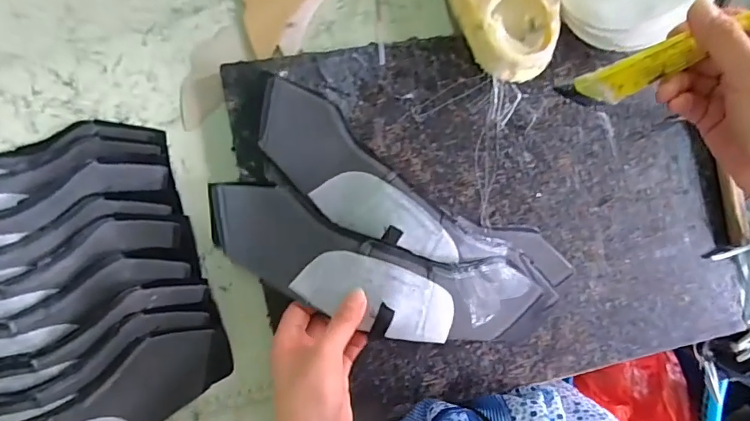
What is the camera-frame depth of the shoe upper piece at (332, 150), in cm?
43.6
